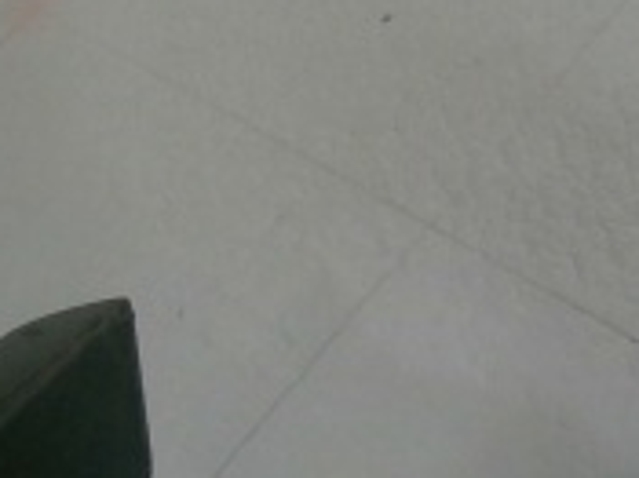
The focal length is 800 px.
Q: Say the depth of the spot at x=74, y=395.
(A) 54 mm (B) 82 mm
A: B
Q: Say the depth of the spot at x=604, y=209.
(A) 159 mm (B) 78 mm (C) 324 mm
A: A
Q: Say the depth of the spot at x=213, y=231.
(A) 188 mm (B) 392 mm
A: A
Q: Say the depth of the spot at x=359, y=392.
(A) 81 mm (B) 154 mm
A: B
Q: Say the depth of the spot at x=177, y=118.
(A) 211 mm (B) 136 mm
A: A
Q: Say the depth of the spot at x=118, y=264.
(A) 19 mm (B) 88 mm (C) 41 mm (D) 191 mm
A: D
